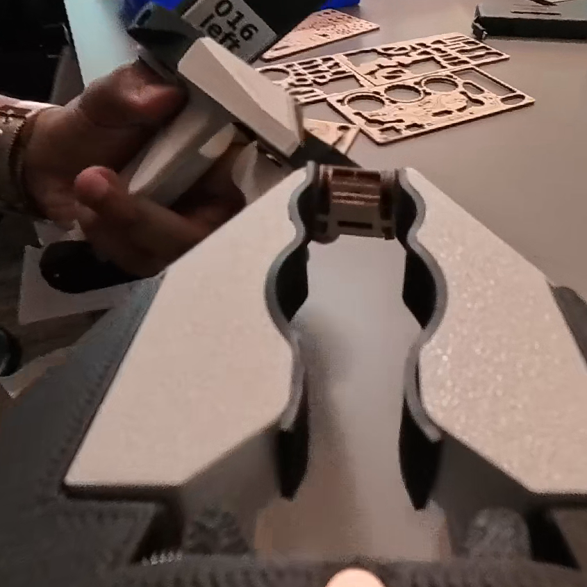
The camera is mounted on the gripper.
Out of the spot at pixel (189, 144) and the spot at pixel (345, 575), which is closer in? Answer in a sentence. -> In the comparison between the spot at pixel (189, 144) and the spot at pixel (345, 575), the closer to the camera is the spot at pixel (345, 575).
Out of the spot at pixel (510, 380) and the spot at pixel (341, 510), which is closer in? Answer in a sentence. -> In the comparison between the spot at pixel (510, 380) and the spot at pixel (341, 510), the closer to the camera is the spot at pixel (510, 380).
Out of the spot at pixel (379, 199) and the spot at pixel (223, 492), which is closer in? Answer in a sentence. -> In the comparison between the spot at pixel (379, 199) and the spot at pixel (223, 492), the closer to the camera is the spot at pixel (223, 492).
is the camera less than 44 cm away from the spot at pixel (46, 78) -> No.
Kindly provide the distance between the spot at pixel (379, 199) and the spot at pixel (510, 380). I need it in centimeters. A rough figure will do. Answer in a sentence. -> The segment joining the spot at pixel (379, 199) and the spot at pixel (510, 380) has a length of 7 cm.
